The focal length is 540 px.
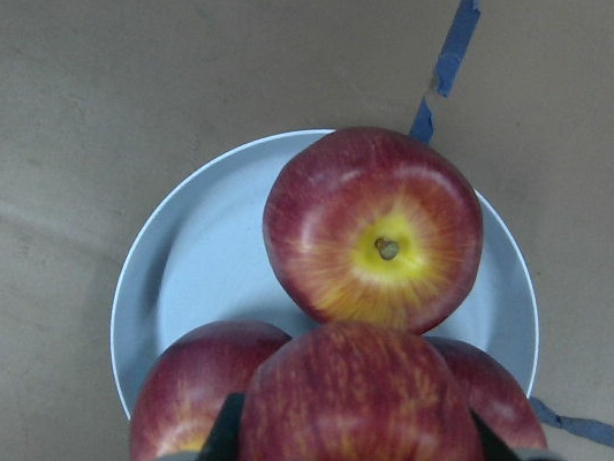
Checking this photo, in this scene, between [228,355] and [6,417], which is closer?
[228,355]

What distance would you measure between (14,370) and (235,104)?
0.533ft

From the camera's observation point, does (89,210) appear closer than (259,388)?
No

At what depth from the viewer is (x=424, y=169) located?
17.1 centimetres

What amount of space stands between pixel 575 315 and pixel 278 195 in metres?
0.154

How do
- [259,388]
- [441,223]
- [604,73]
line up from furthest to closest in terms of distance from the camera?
[604,73] > [441,223] > [259,388]

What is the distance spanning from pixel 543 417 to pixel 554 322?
46 mm

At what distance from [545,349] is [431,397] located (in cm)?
14.7

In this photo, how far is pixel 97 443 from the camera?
10.04 inches

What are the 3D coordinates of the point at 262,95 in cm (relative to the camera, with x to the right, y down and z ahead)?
(-2.0, -5.9, 23.3)

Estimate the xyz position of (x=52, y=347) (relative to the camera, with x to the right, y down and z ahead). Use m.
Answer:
(-0.119, 0.055, 0.249)

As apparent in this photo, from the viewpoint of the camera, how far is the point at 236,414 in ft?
0.457

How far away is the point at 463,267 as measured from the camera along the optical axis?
17.5cm

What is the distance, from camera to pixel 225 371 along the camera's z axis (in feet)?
0.626

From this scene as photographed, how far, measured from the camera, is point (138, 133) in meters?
0.235

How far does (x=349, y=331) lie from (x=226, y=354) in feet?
0.233

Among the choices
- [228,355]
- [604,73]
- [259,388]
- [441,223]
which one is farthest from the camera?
[604,73]

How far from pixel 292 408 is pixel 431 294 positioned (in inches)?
2.69

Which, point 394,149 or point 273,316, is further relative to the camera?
point 273,316

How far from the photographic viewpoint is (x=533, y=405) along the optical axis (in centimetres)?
24.9

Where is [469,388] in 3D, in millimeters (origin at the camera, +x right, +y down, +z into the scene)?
(55, 54, 182)

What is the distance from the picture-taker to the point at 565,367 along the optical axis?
0.811 ft

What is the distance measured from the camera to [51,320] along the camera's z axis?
24.7 cm
